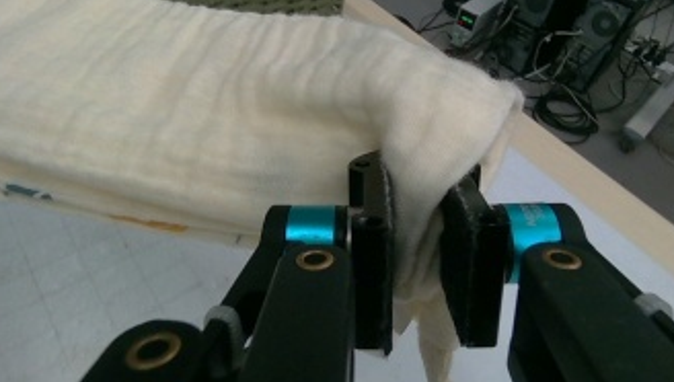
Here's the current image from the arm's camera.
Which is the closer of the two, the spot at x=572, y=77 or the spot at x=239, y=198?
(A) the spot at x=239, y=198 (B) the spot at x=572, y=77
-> (A) the spot at x=239, y=198
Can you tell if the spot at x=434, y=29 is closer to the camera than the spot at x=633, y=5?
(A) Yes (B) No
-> (B) No
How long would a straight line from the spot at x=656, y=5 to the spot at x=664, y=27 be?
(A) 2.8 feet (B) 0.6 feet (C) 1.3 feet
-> (B) 0.6 feet
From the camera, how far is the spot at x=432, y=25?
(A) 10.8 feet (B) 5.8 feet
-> (B) 5.8 feet
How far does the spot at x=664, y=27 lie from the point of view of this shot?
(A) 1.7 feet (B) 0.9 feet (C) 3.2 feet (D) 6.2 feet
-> (D) 6.2 feet
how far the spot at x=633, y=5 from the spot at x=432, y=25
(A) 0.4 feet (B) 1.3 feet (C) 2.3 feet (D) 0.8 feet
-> (C) 2.3 feet
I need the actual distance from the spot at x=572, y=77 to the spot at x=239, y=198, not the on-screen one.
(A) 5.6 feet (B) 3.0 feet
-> (A) 5.6 feet
